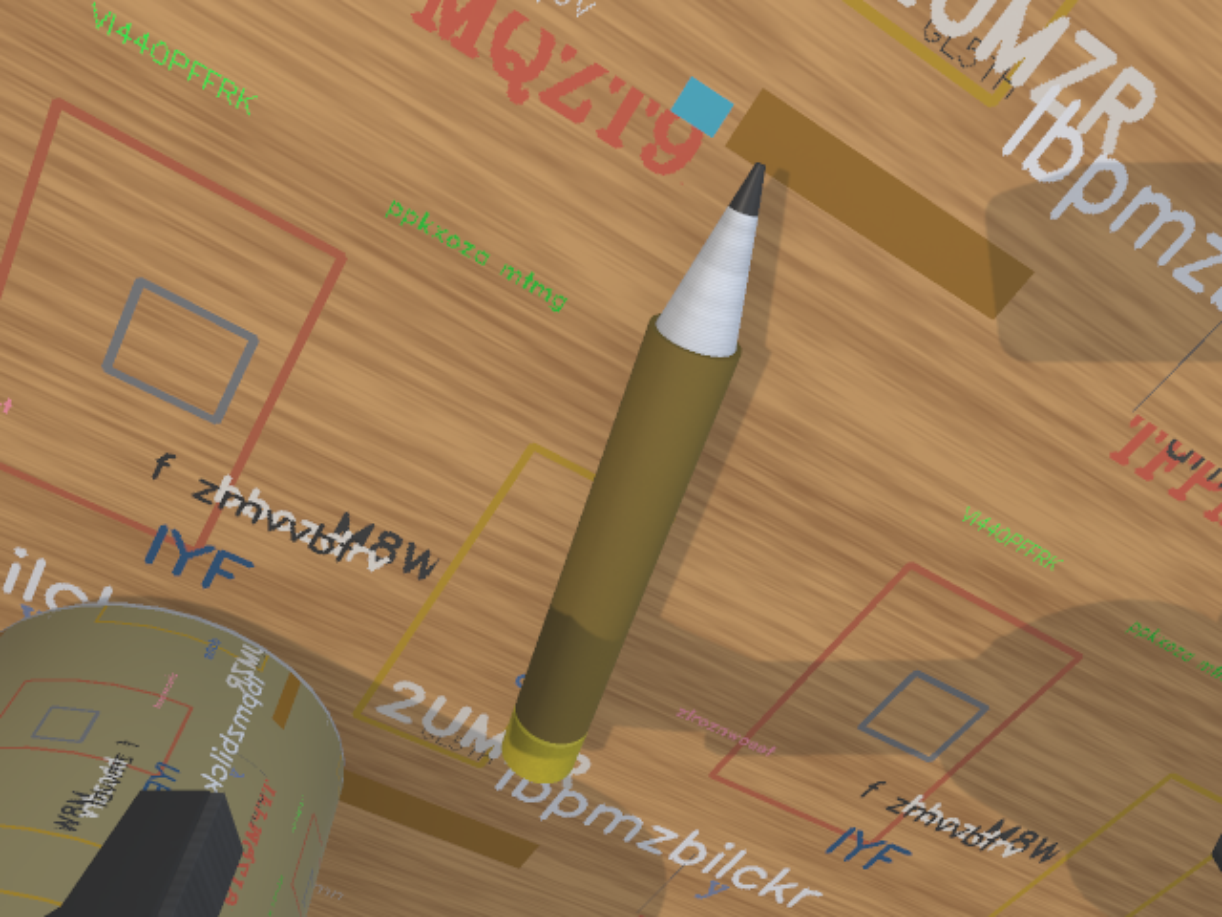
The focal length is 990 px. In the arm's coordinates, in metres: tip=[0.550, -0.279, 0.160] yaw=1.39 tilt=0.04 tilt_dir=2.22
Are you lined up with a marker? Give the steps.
Marker: at (634, 495)
Where the gripper would land: (678, 475)
Gap right in the image ≈ -0.008 m
Gap up in the image ≈ 0.006 m (as if seen from straight overhead; perspective puts the point's pixel below the landing spot)
Image right, in the arm's axes = (cos(yaw), sin(yaw)) = (cos(1.39), sin(1.39)) = (0.180, 0.984)
Image up, in the arm's axes = (-sin(yaw), cos(yaw)) = (-0.984, 0.180)
Move = gap right × image right + gap up × image up = -0.008 × (0.180, 0.984) + 0.006 × (-0.984, 0.180) = (-0.007, -0.007) m
Target = tip + move = (0.550, -0.279) + (-0.007, -0.007) = (0.543, -0.286) m
Distance to move = √((-0.007)² + (-0.007)²) = 0.010 m
Lined up (within 0.02 m)? 0.010 < 0.02, so yes
